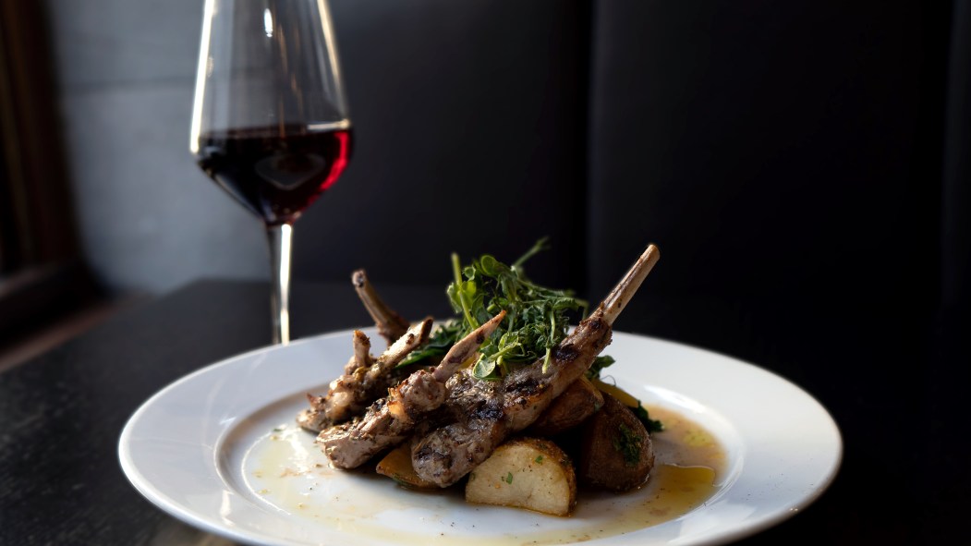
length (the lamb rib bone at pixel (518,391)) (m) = 0.125
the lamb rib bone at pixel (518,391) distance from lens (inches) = 20.5
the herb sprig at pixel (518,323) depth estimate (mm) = 553
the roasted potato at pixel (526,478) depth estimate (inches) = 19.7
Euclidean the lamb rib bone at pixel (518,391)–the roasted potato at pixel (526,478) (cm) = 3.7
